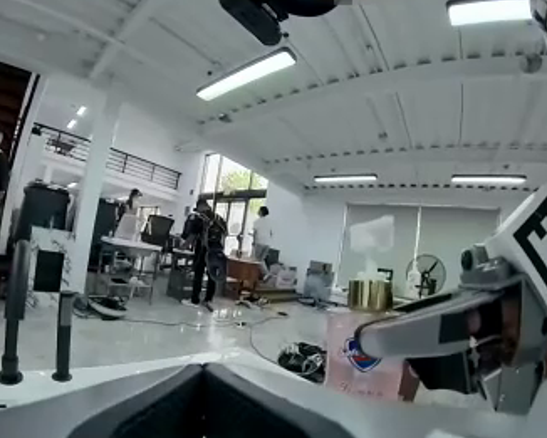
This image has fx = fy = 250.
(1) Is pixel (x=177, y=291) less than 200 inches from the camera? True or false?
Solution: True.
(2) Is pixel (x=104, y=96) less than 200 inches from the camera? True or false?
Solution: True.
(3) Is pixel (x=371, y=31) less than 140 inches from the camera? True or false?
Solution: True.
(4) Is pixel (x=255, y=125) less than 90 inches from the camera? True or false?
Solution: False.
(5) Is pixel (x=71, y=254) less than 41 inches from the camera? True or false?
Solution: False.
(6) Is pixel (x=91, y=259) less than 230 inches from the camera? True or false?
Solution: True.
